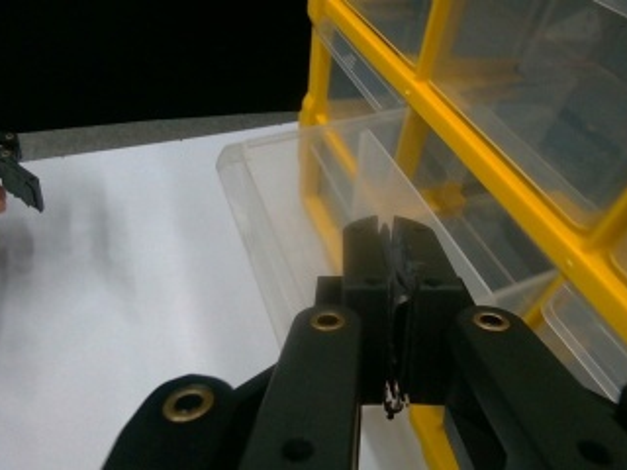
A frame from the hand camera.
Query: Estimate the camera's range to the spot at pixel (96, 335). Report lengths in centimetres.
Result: about 35 centimetres
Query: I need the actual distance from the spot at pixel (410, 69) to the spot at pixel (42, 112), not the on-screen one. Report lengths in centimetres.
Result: about 156 centimetres
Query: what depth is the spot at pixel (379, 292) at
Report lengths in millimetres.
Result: about 78 millimetres
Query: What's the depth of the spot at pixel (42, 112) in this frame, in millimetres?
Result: about 1438 millimetres
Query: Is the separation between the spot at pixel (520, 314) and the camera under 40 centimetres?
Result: yes
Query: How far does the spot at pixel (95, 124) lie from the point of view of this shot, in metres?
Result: about 1.50 metres
